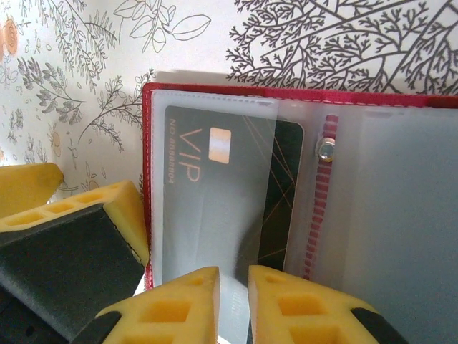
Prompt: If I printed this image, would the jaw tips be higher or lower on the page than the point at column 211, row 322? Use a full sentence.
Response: The jaw tips are higher in the image.

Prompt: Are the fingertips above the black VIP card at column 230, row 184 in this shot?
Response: No.

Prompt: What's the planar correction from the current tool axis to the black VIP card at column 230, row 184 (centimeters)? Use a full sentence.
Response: To center the black VIP card at column 230, row 184 on the tool axis, the gripper moves 0.1 centimeters left and 2.4 centimeters up.

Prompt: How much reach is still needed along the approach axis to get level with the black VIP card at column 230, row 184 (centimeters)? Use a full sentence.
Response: Measured along the approach axis, the fingertips are short of the black VIP card at column 230, row 184 by 2.1 centimeters.

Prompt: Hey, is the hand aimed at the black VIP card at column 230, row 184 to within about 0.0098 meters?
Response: no

